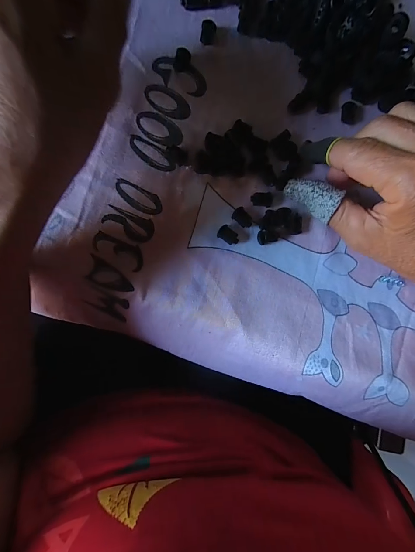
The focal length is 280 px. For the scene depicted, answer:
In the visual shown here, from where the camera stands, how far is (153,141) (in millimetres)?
204

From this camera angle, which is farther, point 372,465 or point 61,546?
point 372,465

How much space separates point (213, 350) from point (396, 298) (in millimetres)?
151

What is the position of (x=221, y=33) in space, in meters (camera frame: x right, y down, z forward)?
(0.010, -0.181, 0.212)

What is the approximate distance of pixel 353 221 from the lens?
189 millimetres

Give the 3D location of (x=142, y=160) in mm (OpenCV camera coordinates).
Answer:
(-46, -82, 202)

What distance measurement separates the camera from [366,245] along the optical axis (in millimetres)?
191

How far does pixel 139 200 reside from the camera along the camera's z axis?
20.0 cm

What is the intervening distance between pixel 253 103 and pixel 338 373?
215 millimetres

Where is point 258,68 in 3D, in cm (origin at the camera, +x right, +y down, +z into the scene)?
(3.9, -15.9, 21.7)

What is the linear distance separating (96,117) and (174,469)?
0.675ft

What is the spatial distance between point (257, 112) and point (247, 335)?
0.547ft

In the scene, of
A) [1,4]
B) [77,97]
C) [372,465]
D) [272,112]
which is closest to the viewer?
[1,4]

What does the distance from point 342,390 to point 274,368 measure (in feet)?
0.18

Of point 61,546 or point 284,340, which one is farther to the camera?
point 284,340

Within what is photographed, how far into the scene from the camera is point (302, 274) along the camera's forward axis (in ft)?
0.71

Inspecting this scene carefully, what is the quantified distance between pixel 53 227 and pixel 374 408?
277 mm

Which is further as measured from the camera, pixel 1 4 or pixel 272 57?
pixel 272 57

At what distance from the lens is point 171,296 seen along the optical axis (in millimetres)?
201

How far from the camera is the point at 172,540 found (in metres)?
0.13

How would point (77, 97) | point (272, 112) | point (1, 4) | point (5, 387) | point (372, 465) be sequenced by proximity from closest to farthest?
1. point (1, 4)
2. point (77, 97)
3. point (5, 387)
4. point (272, 112)
5. point (372, 465)

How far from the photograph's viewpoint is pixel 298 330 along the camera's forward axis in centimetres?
21.3

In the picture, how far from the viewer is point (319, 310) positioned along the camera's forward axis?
0.712 ft
